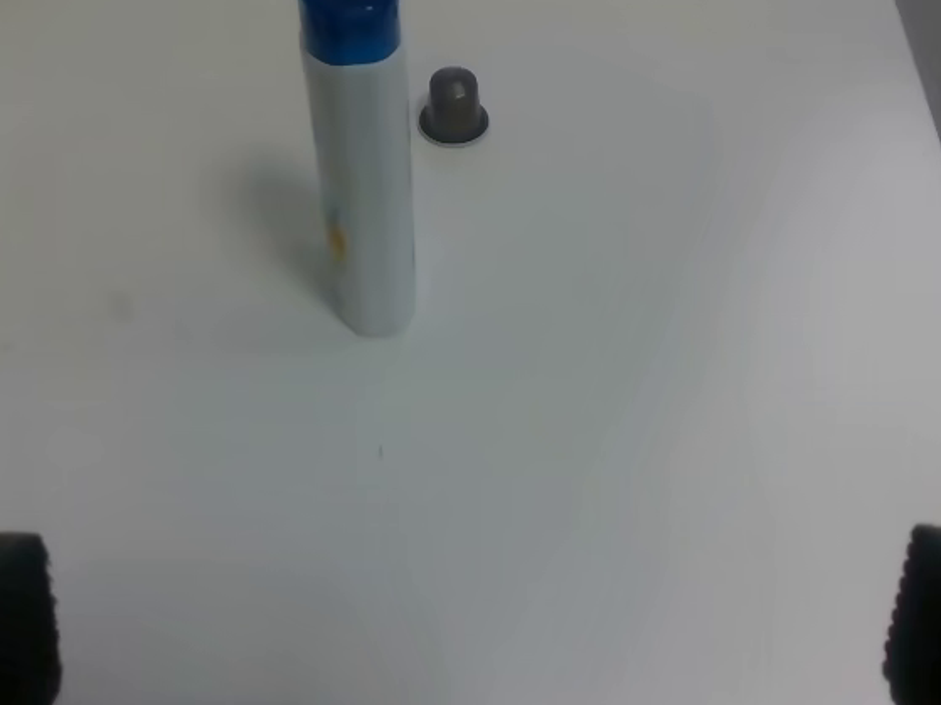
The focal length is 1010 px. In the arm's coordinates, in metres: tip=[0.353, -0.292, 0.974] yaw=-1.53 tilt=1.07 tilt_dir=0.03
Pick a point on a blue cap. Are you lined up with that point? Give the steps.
Blue cap: at (350, 5)
Where the gripper would land if lowered straight down: below the picture
Error right in the picture ≈ -0.036 m
Error up in the picture ≈ 0.229 m
Picture right, in the arm's axes = (cos(yaw), sin(yaw)) = (cos(-1.53), sin(-1.53)) = (0.041, -0.999)
Picture up, in the arm's axes = (-sin(yaw), cos(yaw)) = (0.999, 0.041)
Move = error right × picture right + error up × picture up = -0.036 × (0.041, -0.999) + 0.229 × (0.999, 0.041) = (0.227, 0.045) m
New position = tip + move = (0.353, -0.292) + (0.227, 0.045) = (0.580, -0.247) m
Distance to move = √(0.227² + 0.045²) = 0.231 m
Lined up (within 0.02 m)? 0.231 ≥ 0.02, so no
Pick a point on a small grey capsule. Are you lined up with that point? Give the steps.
Small grey capsule: at (453, 105)
Where the gripper would land if lowered straight down: below the picture
Error right in the picture ≈ -0.002 m
Error up in the picture ≈ 0.356 m
Picture right, in the arm's axes = (cos(yaw), sin(yaw)) = (cos(-1.53), sin(-1.53)) = (0.041, -0.999)
Picture up, in the arm's axes = (-sin(yaw), cos(yaw)) = (0.999, 0.041)
Move = error right × picture right + error up × picture up = -0.002 × (0.041, -0.999) + 0.356 × (0.999, 0.041) = (0.356, 0.017) m
New position = tip + move = (0.353, -0.292) + (0.356, 0.017) = (0.709, -0.275) m
Distance to move = √(0.356² + 0.017²) = 0.356 m
Lined up (within 0.02 m)? 0.356 ≥ 0.02, so no
